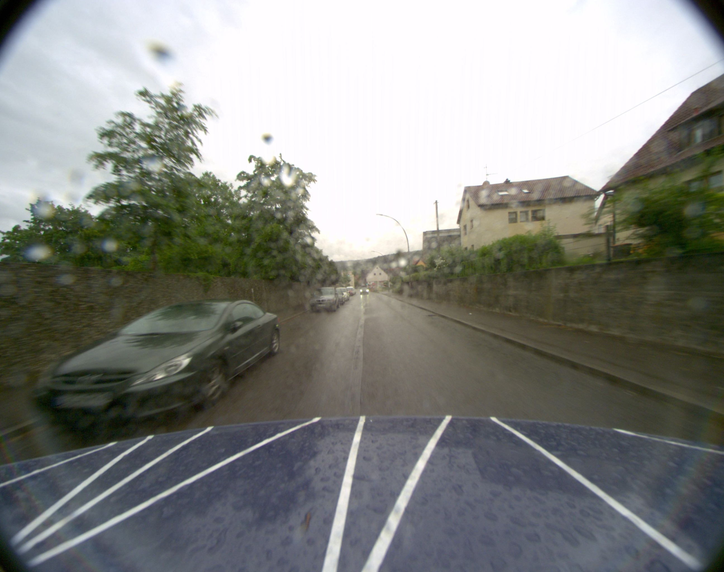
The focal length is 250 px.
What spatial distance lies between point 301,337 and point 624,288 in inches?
342

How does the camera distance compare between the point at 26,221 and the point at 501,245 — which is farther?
the point at 26,221

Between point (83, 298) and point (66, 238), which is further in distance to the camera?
point (66, 238)

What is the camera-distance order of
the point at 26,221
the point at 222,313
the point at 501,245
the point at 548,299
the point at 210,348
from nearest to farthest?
the point at 210,348 < the point at 222,313 < the point at 548,299 < the point at 501,245 < the point at 26,221

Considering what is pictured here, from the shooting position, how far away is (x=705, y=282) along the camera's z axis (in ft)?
14.0

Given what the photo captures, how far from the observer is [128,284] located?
269 inches

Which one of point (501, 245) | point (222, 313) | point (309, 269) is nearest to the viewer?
point (222, 313)

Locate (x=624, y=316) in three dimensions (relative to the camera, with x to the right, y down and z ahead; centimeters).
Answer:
(575, 60, 559)

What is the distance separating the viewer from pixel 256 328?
205 inches

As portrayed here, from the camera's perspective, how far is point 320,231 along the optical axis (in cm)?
2317

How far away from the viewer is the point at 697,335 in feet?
14.3

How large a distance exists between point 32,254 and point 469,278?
4606 centimetres

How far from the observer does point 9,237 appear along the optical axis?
26.6 m

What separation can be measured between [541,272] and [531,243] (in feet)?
7.21

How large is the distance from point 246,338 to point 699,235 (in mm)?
9490

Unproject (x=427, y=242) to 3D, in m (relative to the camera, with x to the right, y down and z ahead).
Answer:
(11.33, -8.08, 44.86)

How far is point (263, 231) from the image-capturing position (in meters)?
17.3

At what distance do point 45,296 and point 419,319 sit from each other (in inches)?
471

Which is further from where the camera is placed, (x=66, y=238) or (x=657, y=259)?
(x=66, y=238)

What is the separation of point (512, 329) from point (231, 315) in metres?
8.24

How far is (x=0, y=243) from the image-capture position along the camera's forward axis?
2625cm

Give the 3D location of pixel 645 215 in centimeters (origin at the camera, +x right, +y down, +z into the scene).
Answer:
(553, -144, 499)

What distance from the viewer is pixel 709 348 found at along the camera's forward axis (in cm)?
423
